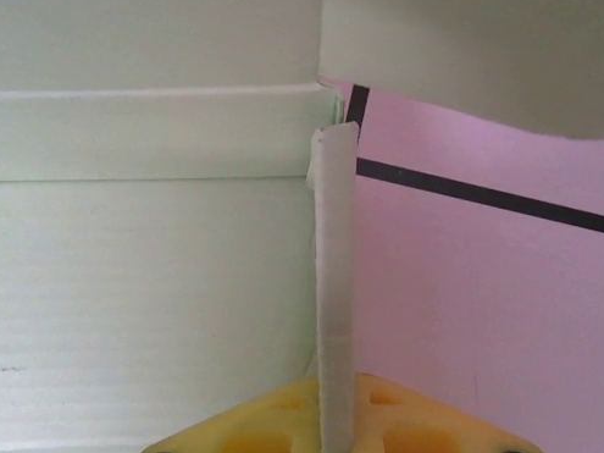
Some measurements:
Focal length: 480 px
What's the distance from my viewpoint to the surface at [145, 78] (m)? The camera is 0.106 m from the surface at [145, 78].
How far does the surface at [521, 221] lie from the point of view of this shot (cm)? That's 10.8 cm.
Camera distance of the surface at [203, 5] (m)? 0.108 m, roughly.
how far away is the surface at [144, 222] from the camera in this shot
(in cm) The camera is 10.6 cm from the surface at [144, 222].
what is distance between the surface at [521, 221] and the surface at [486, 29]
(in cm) Around 4.4 cm, point to point.
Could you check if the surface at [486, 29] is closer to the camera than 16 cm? Yep.
